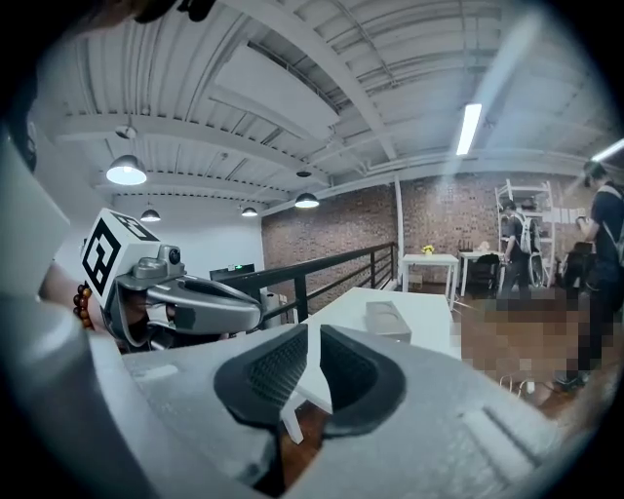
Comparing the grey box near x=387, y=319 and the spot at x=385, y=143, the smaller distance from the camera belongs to the grey box near x=387, y=319.
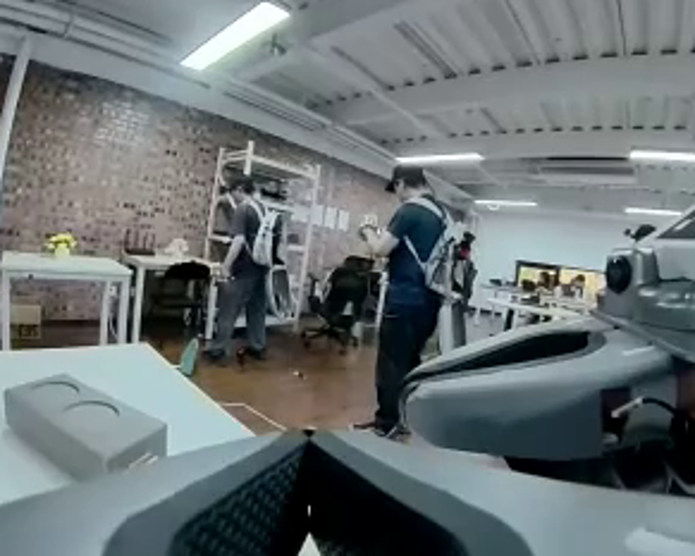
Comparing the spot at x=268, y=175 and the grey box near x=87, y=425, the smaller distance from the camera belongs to the grey box near x=87, y=425.
